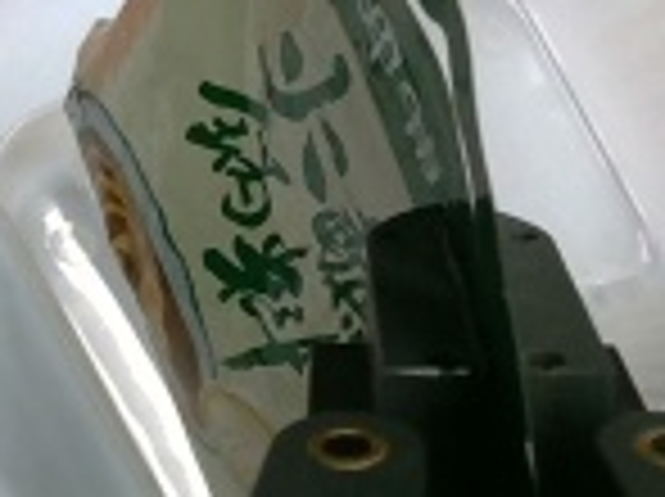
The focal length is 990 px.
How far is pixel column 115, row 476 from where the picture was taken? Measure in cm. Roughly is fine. 28 cm
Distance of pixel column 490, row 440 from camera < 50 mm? No
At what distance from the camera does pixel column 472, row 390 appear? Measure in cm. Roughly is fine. 8 cm
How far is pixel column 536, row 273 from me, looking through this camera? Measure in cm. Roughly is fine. 9 cm
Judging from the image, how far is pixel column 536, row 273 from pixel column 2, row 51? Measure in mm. 240 mm
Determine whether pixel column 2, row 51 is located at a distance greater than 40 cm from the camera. No
